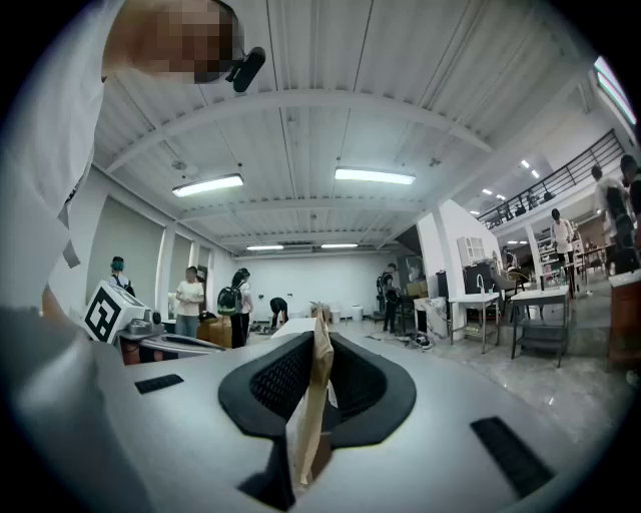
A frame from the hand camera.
<question>how far between the spot at pixel 374,237 and the spot at pixel 207,275
Use metres. Number only.</question>
<answer>5.47</answer>
<question>The spot at pixel 357,278 is how far from the camera? Use metres. Number only.</question>
<answer>5.19</answer>
<question>In this picture, how far from the camera is the spot at pixel 416,228? Use metres. Number only.</question>
<answer>3.88</answer>
<question>From the spot at pixel 357,278, how far is the spot at pixel 362,118? Use metres. Number only.</question>
<answer>4.57</answer>
<question>Depth of the spot at pixel 362,118 from the viewer? Use metres. Number only.</question>
<answer>1.31</answer>
<question>Give me the range from the camera to the spot at pixel 449,227. Use metres. Number only.</question>
<answer>2.43</answer>
<question>depth from camera for the spot at pixel 207,275
Use metres. Number only.</question>
<answer>4.04</answer>
